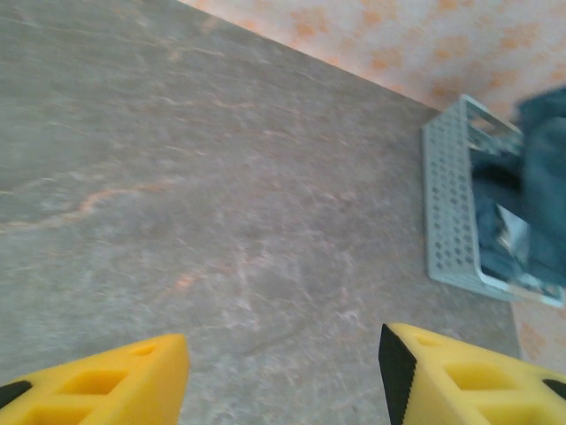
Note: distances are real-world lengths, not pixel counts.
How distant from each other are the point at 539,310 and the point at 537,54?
0.433 meters

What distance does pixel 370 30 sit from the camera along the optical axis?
0.494m

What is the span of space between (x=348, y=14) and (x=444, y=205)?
0.985 ft

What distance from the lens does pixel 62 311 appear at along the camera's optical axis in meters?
0.283

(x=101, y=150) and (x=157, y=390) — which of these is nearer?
(x=157, y=390)

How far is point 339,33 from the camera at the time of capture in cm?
49.7

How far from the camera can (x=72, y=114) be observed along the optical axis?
33.0 centimetres

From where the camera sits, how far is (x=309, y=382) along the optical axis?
37.0 cm

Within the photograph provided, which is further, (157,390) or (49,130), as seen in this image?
(49,130)

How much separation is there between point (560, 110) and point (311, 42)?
0.326 metres

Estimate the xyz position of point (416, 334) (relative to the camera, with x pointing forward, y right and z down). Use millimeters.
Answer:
(84, 33, 29)

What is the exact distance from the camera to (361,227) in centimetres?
46.8

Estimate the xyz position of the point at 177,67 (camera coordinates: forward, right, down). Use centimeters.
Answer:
(40.0, -11.7, -16.8)

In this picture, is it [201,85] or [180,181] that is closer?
[180,181]

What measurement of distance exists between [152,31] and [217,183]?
0.194 m

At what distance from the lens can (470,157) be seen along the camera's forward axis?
1.684 feet

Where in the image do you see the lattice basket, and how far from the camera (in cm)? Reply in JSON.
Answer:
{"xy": [451, 204], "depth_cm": 49.4}

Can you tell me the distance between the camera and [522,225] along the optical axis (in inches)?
21.54
